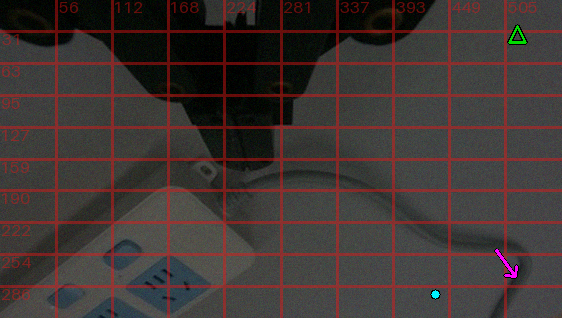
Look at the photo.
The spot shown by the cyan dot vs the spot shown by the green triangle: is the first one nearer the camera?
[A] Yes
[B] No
B
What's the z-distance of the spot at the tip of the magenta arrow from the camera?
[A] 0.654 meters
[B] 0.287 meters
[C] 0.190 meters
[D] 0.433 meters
B
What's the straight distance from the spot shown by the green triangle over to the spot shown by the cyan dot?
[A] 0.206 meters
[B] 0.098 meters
A
